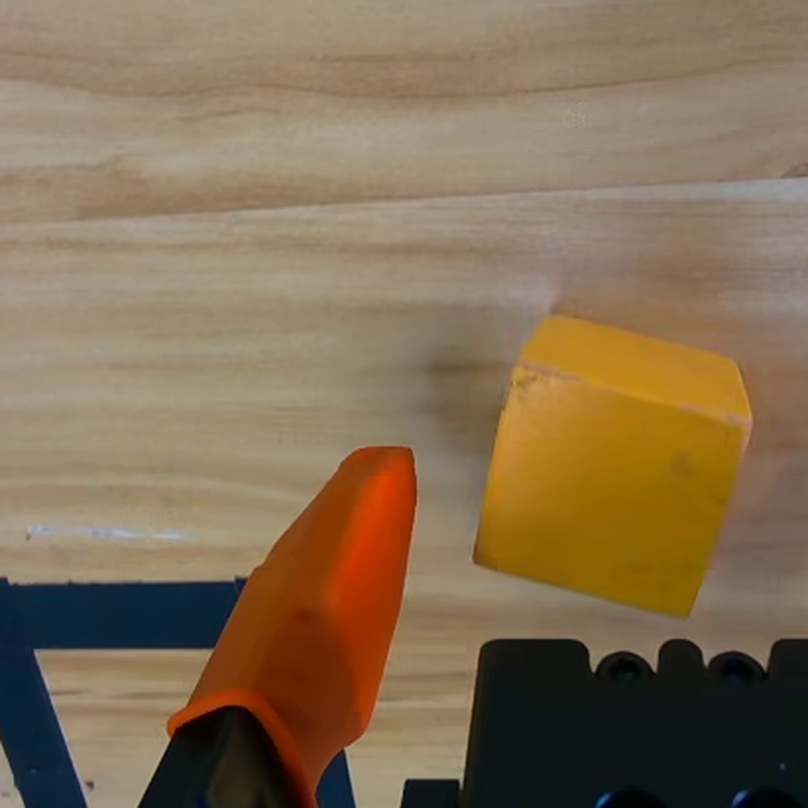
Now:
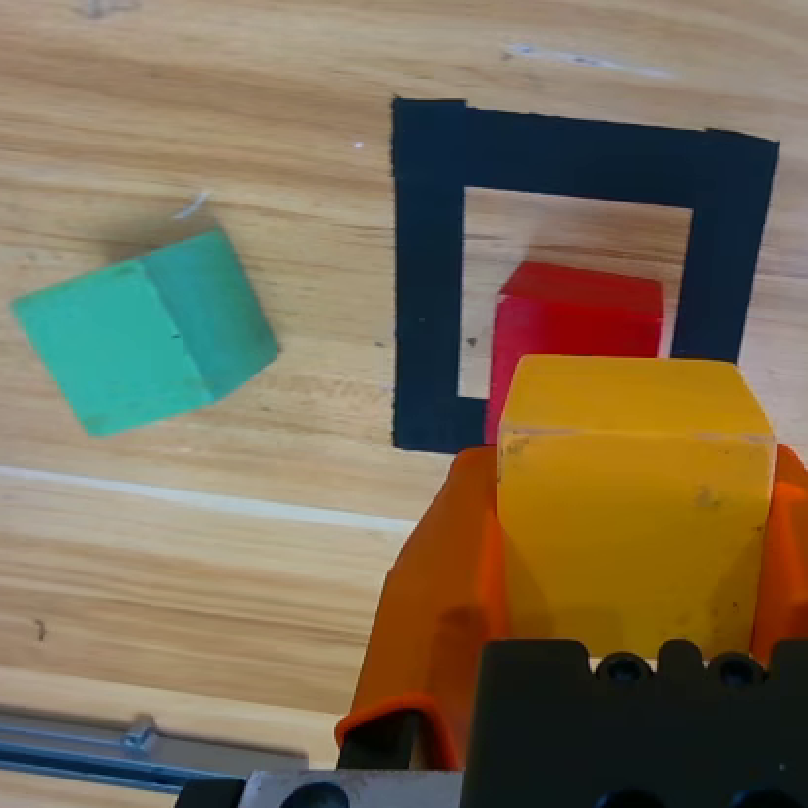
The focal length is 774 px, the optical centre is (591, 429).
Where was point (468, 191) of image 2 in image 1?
[38, 654]
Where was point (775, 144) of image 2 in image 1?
hidden
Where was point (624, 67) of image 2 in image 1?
[138, 534]
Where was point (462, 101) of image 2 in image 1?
[4, 578]
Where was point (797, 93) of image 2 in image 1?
hidden
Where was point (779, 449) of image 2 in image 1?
moved
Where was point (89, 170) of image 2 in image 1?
out of view
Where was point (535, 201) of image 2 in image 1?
[101, 657]
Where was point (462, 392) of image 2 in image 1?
out of view
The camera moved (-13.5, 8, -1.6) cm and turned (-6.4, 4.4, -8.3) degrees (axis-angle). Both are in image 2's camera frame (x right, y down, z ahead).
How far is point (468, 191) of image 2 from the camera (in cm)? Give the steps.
Same point in image 1: (38, 654)
Lens distortion: too large to triangulate
Estimated depth ≈ 21.1 cm
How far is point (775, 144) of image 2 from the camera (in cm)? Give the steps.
Same point in image 1: hidden, so can't triangulate
Estimated depth ≈ 19.9 cm
